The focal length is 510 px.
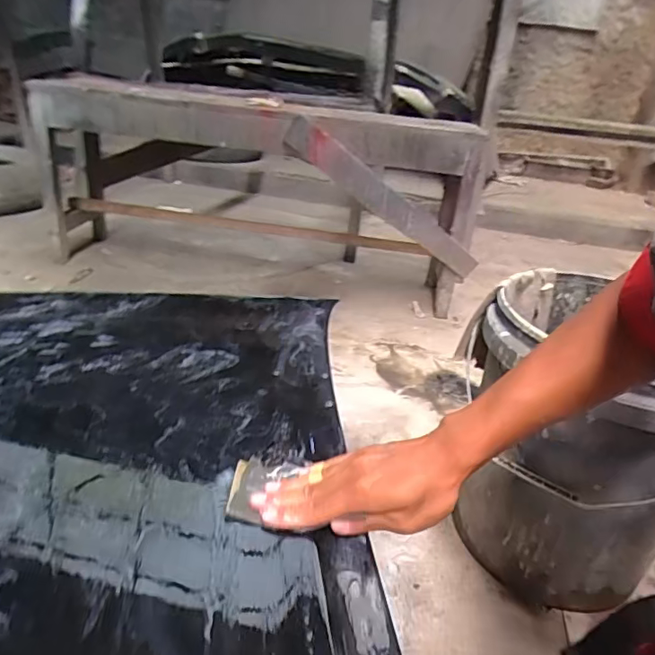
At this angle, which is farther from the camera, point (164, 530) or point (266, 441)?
point (266, 441)

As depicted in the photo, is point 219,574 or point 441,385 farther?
point 441,385

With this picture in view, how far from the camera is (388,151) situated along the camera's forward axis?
128.3 cm

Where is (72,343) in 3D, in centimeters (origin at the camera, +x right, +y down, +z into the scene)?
(-31.8, 2.0, 63.7)

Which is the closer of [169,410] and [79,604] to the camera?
[79,604]

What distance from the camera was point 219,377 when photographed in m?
0.601

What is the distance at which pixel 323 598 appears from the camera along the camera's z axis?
1.176ft

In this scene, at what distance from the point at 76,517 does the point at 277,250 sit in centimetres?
148.5

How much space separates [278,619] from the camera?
0.339 m

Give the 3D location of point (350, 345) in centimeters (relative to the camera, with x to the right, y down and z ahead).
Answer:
(5.6, 4.5, 125.7)

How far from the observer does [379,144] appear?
4.204 ft

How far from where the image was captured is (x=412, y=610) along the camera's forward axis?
2.122 ft

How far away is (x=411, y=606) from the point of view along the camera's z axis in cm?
65.1

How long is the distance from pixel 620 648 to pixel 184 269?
1.506 metres

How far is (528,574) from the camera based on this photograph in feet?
2.149

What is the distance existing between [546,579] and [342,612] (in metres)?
0.413

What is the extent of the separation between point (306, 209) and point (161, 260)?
113.7 cm

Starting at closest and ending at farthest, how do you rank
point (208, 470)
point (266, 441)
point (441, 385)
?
point (208, 470), point (266, 441), point (441, 385)

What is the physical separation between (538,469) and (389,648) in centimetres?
33.3

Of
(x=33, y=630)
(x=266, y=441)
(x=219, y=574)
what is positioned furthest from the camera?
(x=266, y=441)

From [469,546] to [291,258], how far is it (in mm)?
1272

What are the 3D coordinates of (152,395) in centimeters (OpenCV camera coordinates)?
(-18.8, 7.3, 54.9)

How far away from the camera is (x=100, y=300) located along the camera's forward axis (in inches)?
31.16
